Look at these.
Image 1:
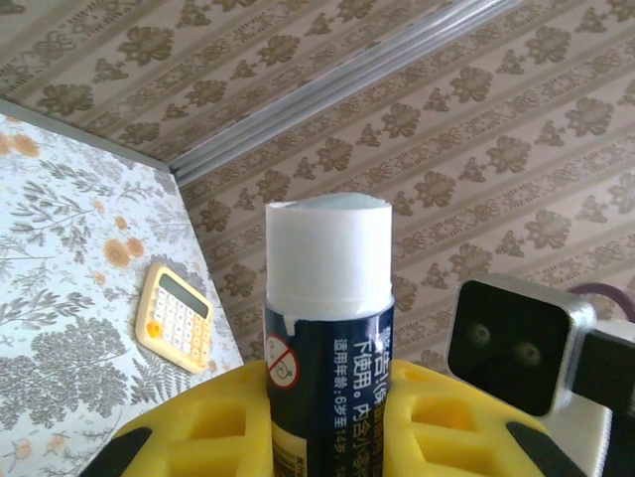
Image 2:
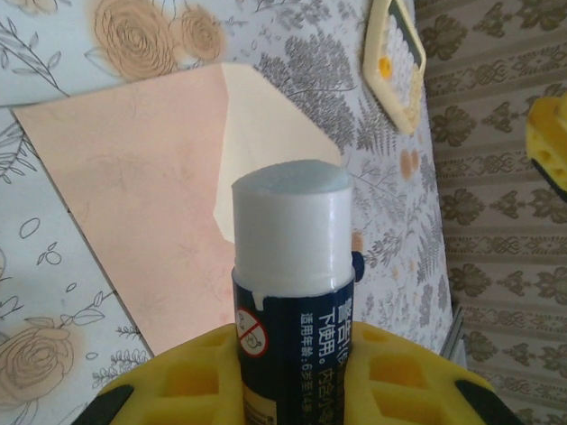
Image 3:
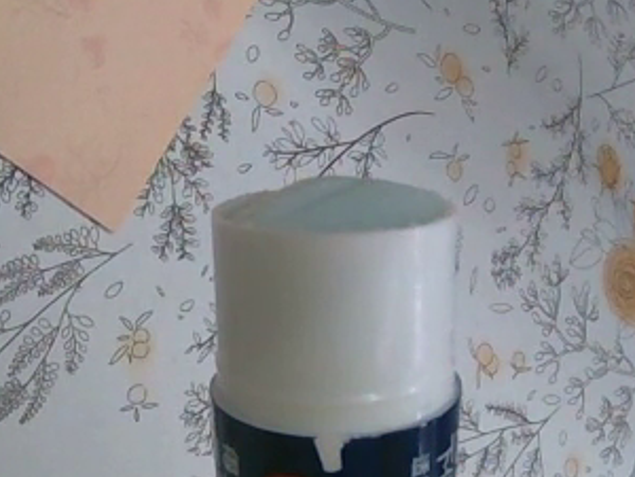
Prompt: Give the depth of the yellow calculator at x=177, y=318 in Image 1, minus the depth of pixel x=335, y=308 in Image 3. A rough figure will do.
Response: 46 centimeters

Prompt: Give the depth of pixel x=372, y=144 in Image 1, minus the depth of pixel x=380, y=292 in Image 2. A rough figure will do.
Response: 34 centimeters

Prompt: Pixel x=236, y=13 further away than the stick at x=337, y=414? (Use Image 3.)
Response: yes

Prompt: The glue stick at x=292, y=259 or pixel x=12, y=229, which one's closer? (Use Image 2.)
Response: the glue stick at x=292, y=259

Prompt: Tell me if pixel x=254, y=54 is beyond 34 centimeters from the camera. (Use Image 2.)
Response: no

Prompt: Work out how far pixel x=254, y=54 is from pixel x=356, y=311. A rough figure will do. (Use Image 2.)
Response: about 24 centimeters

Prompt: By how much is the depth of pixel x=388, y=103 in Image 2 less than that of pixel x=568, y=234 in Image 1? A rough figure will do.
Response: 25 centimeters

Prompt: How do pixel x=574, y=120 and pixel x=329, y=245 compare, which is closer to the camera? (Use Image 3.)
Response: pixel x=329, y=245

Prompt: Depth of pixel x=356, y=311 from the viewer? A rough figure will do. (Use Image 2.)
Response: about 33 centimeters

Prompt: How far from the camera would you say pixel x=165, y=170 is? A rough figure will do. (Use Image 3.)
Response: about 25 centimeters

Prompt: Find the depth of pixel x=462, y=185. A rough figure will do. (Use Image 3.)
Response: about 33 centimeters

